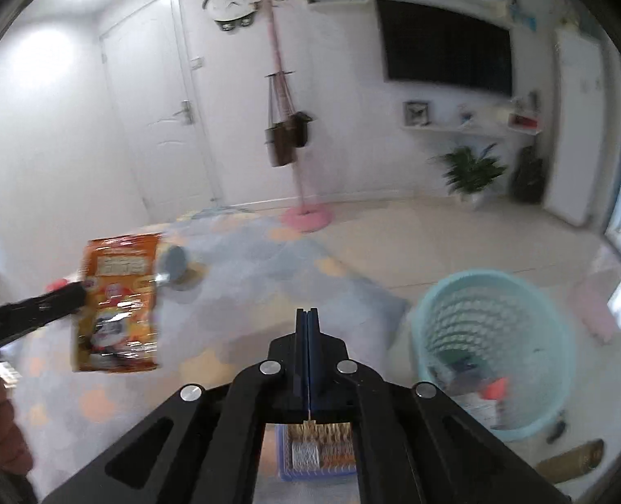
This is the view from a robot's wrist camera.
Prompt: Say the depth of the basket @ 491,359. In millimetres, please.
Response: The range from the camera to the basket @ 491,359 is 368 millimetres.

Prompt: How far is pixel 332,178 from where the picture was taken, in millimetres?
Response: In camera coordinates, pixel 332,178 has a depth of 1784 millimetres.

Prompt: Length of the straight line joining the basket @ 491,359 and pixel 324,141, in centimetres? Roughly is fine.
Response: Pixel 324,141 lies at a distance from the basket @ 491,359 of about 160 centimetres.

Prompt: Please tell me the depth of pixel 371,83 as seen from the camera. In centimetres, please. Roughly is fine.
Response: Relative to the camera, pixel 371,83 sits at a depth of 133 centimetres.

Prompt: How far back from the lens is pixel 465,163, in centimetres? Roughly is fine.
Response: Pixel 465,163 has a depth from the camera of 136 centimetres.

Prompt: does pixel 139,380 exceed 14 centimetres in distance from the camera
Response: yes

